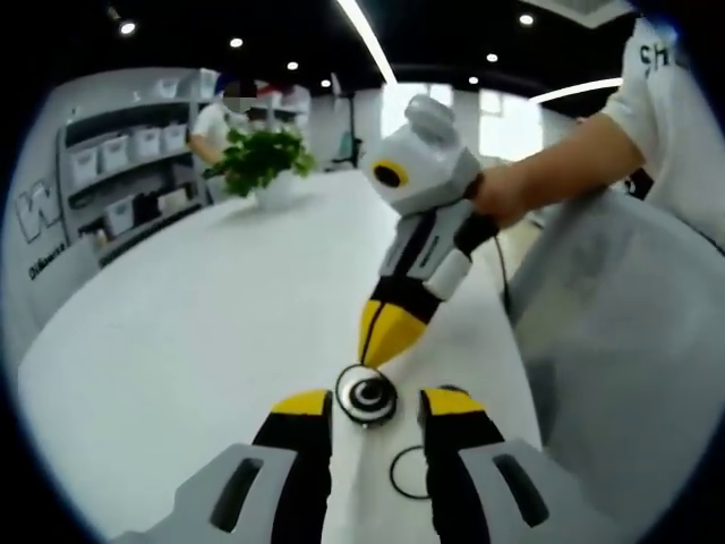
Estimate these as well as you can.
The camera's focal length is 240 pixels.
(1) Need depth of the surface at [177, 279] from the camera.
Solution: Estimated at 36 cm.
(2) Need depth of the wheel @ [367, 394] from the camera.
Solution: Estimated at 16 cm.
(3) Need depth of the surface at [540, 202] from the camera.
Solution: Estimated at 19 cm.
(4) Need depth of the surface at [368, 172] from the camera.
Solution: Estimated at 17 cm.
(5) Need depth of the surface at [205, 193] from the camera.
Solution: Estimated at 177 cm.
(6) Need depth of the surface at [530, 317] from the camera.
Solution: Estimated at 24 cm.
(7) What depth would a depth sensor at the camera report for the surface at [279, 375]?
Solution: Somewhere near 20 cm.
